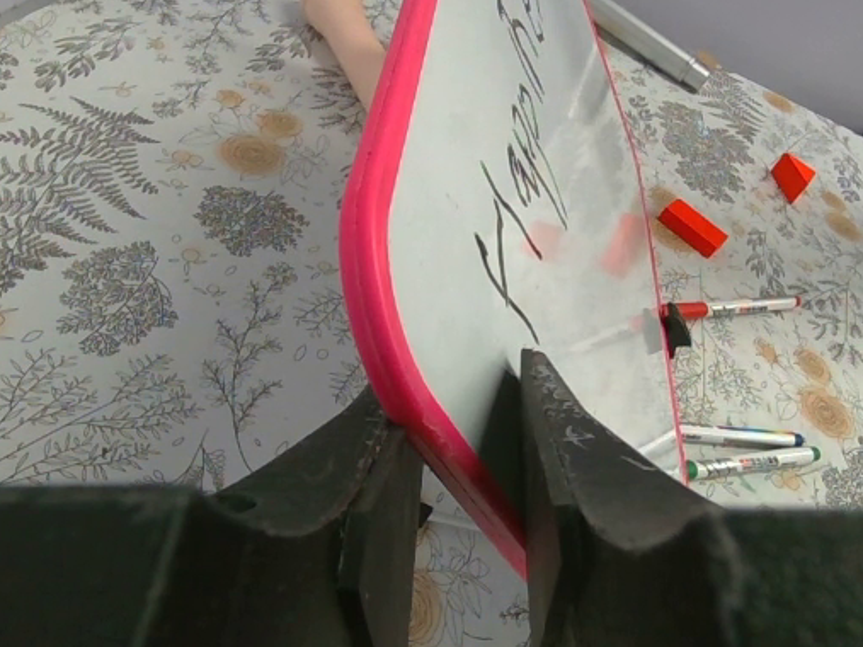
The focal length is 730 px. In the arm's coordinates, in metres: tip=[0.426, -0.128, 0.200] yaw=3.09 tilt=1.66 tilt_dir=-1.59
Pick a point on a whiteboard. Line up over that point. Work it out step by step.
Whiteboard: pixel (497, 261)
Where the gripper would land: (467, 368)
Error right in the picture ~ 0.003 m
Error up in the picture ~ 0.021 m
Picture right, in the arm's axes = (cos(yaw), sin(yaw)) = (cos(3.09), sin(3.09)) = (-0.999, 0.052)
Picture up, in the arm's axes = (-sin(yaw), cos(yaw)) = (-0.052, -0.999)
Move = error right * picture right + error up * picture up = 0.003 * (-0.999, 0.052) + 0.021 * (-0.052, -0.999) = (-0.004, -0.021) m
New position = tip + move = (0.426, -0.128) + (-0.004, -0.021) = (0.422, -0.149) m
Distance to move = sqrt((-0.004)**2 + (-0.021)**2) = 0.021 m
Lined up to begin with (within 0.02 m)? 0.021 >= 0.02, so no
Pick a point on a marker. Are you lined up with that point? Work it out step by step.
Marker: pixel (788, 457)
Where the gripper would land: (467, 368)
Error right in the picture ~ 0.260 m
Error up in the picture ~ 0.142 m, after correcting for the viewing angle (in raw pixels, the point is below the landing spot)
Picture right, in the arm's axes = (cos(yaw), sin(yaw)) = (cos(3.09), sin(3.09)) = (-0.999, 0.052)
Picture up, in the arm's axes = (-sin(yaw), cos(yaw)) = (-0.052, -0.999)
Move = error right * picture right + error up * picture up = 0.260 * (-0.999, 0.052) + 0.142 * (-0.052, -0.999) = (-0.267, -0.128) m
New position = tip + move = (0.426, -0.128) + (-0.267, -0.128) = (0.159, -0.256) m
Distance to move = sqrt((-0.267)**2 + (-0.128)**2) = 0.296 m
Lined up (within 0.02 m)? 0.296 >= 0.02, so no
